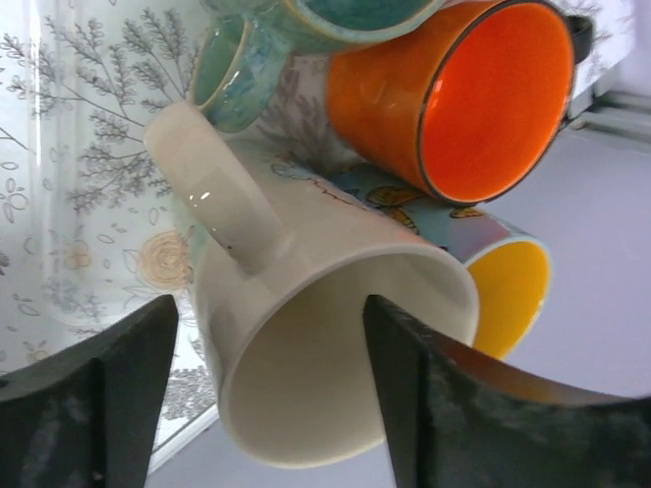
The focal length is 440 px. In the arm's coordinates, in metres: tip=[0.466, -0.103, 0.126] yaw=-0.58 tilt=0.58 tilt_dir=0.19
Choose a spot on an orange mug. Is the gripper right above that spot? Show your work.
Orange mug: at (449, 97)
Spot straight below the gripper: (182, 195)
Error right in the picture ≈ 0.157 m
Error up in the picture ≈ 0.045 m
Picture right, in the arm's axes = (cos(yaw), sin(yaw)) = (cos(-0.58), sin(-0.58)) = (0.836, -0.548)
Picture up, in the arm's axes = (-sin(yaw), cos(yaw)) = (0.548, 0.836)
Move = error right · picture right + error up · picture up = 0.157 · (0.836, -0.548) + 0.045 · (0.548, 0.836) = (0.156, -0.048) m
New position = tip + move = (0.466, -0.103) + (0.156, -0.048) = (0.622, -0.151) m
Distance to move = √(0.156² + (-0.048)²) = 0.163 m
Lined up (within 0.02 m)? 0.163 ≥ 0.02, so no
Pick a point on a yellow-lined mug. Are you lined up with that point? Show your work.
Yellow-lined mug: at (487, 246)
Spot straight below the gripper: (182, 195)
Error right in the picture ≈ 0.095 m
Error up in the picture ≈ 0.003 m
Picture right, in the arm's axes = (cos(yaw), sin(yaw)) = (cos(-0.58), sin(-0.58)) = (0.836, -0.548)
Picture up, in the arm's axes = (-sin(yaw), cos(yaw)) = (0.548, 0.836)
Move = error right · picture right + error up · picture up = 0.095 · (0.836, -0.548) + 0.003 · (0.548, 0.836) = (0.081, -0.050) m
New position = tip + move = (0.466, -0.103) + (0.081, -0.050) = (0.547, -0.153) m
Distance to move = √(0.081² + (-0.050)²) = 0.095 m
Lined up (within 0.02 m)? 0.095 ≥ 0.02, so no
